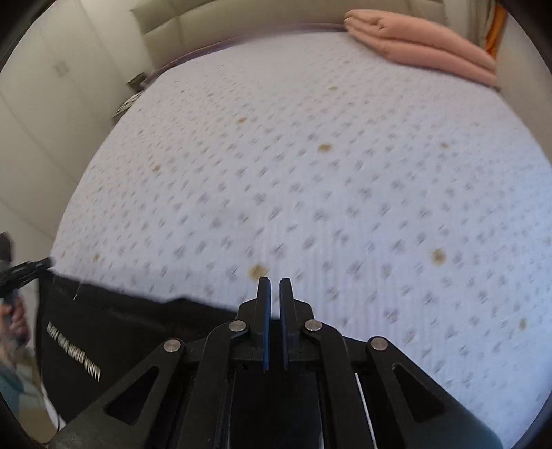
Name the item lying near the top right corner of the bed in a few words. folded pink cloth
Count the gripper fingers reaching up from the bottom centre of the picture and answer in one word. Two
What's the range from the camera to the garment seen at (114, 338)? Round it. Answer in a sentence. The depth is 19 centimetres.
Not the pixel distance, the real one: how far is point (378, 250) from the bed seen at (396, 109)? Round it. Tell me briefly. Estimated: 31 centimetres.
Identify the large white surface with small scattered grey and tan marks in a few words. patterned bed sheet
